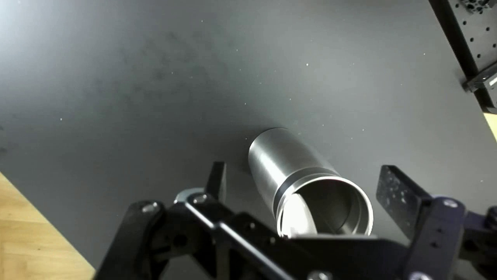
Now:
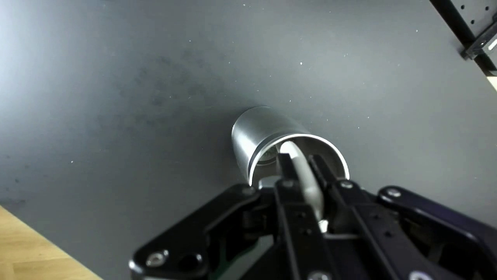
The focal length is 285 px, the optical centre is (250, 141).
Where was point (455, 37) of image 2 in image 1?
[459, 67]
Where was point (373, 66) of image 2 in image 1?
[376, 80]
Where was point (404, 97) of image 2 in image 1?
[400, 117]
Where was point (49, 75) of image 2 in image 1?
[55, 28]
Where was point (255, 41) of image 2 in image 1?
[266, 33]
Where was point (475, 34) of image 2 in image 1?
[479, 68]
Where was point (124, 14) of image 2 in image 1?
out of view
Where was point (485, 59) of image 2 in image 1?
[485, 94]
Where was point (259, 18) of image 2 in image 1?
[274, 12]
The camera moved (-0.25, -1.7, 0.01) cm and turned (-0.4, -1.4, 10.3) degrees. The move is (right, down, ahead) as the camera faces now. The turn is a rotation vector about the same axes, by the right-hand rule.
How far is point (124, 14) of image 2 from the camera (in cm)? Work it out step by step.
In image 1: out of view, so can't triangulate
Depth ≈ 40.8 cm
